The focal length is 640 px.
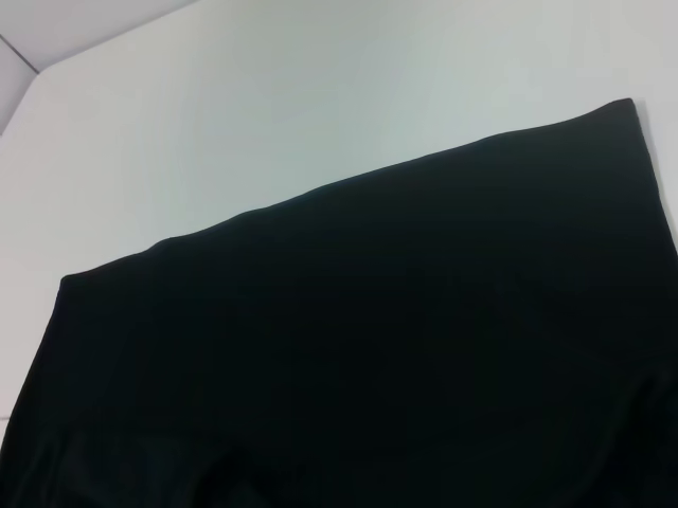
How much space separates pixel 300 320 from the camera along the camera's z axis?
456 millimetres

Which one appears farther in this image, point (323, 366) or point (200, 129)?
point (200, 129)

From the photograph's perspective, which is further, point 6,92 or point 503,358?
point 6,92

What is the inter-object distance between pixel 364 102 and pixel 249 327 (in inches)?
9.19

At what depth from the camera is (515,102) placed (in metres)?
0.486

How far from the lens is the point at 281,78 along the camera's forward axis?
667 mm

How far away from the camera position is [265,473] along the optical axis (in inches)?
15.65

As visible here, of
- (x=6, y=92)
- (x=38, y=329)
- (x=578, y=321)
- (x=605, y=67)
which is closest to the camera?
(x=578, y=321)

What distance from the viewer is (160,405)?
18.52 inches

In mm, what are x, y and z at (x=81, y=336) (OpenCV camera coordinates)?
(-230, 70, 561)

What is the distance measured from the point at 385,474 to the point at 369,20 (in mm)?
463

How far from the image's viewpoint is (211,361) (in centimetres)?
47.3

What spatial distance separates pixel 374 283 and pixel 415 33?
278mm

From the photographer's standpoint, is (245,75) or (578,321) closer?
(578,321)

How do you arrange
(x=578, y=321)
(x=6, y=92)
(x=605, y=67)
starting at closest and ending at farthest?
1. (x=578, y=321)
2. (x=605, y=67)
3. (x=6, y=92)

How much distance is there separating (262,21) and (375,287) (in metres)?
0.455

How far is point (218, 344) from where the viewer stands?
1.573 ft

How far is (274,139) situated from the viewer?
2.000 feet

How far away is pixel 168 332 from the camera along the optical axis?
51.1 cm

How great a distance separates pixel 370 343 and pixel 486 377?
83mm

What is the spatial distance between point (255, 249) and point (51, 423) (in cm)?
21.1

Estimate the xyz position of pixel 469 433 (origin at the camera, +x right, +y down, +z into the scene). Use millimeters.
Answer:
(68, 97, 352)

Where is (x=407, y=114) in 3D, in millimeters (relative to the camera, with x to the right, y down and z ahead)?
(51, -118, 537)
